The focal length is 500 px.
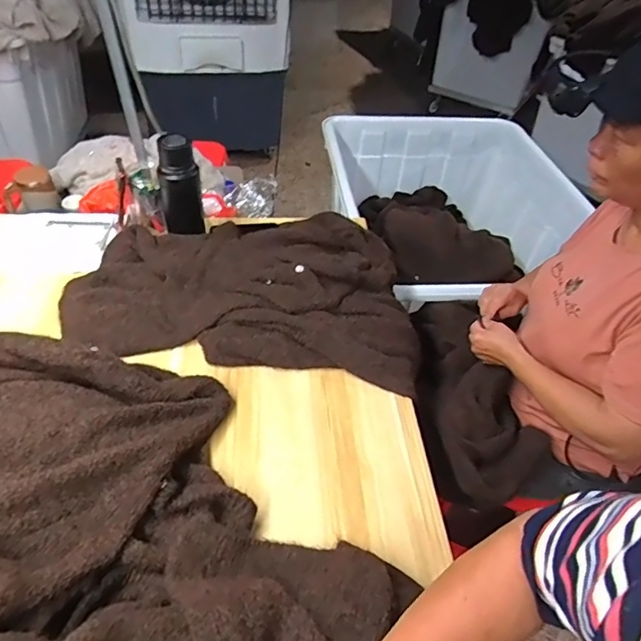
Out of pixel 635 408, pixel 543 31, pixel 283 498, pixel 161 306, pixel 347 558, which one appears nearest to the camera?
pixel 347 558

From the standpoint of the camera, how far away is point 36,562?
573 mm

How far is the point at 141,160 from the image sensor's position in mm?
1062

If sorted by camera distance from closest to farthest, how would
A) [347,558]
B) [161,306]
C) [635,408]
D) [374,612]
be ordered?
[374,612] → [347,558] → [635,408] → [161,306]

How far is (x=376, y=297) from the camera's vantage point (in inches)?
38.81

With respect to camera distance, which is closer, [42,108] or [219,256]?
[219,256]

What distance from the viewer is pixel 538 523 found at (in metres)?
0.39

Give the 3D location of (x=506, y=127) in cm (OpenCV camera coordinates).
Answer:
(65.2, -67.6, 177.1)

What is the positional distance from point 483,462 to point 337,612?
45.1 cm

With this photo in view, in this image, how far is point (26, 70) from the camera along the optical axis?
69.18 inches

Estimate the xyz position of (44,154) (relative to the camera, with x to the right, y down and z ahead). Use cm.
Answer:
(-111.9, -67.1, 204.1)

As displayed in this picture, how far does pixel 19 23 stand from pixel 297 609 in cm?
188.1

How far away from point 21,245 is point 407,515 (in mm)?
933

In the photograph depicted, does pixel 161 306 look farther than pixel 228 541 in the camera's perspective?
Yes

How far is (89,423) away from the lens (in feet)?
2.21

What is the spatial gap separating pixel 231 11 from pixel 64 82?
75.8 centimetres

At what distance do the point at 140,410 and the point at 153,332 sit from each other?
0.20 metres

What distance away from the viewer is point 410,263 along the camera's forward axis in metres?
1.70

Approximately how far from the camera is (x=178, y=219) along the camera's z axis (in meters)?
1.04

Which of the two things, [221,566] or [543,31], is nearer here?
[221,566]

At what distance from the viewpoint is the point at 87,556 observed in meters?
0.59

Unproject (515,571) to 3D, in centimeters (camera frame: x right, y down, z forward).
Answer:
(15.2, 19.5, 39.2)

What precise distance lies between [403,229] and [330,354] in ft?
2.86
